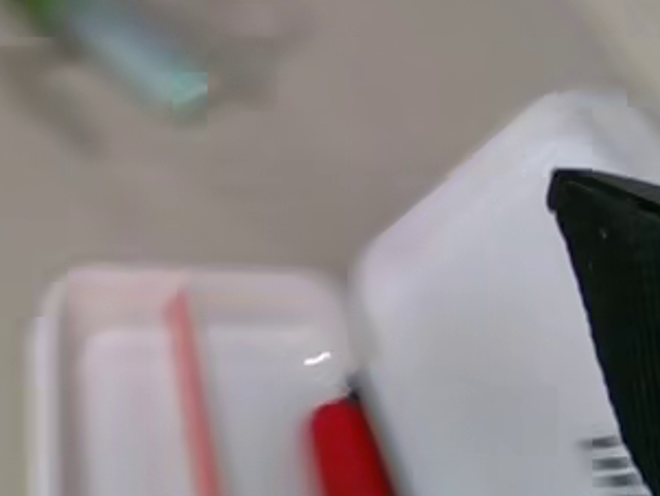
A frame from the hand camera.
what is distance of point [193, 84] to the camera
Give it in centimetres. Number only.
33.5
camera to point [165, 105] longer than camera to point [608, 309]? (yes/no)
yes
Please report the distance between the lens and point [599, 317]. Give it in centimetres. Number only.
9.9
